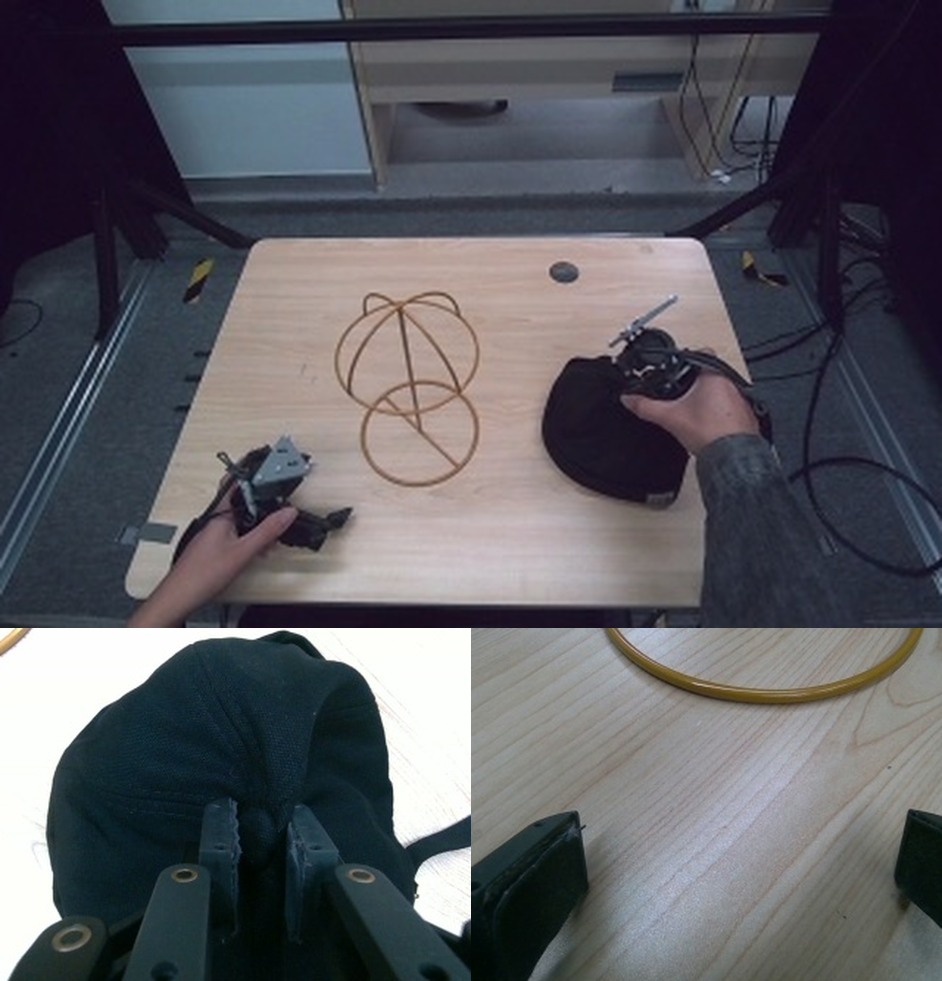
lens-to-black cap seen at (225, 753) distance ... 101 millimeters
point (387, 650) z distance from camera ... 205 millimeters
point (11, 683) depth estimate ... 190 millimeters
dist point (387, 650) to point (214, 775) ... 170 millimeters
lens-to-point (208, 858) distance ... 76 millimeters
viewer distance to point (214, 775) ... 105 millimeters
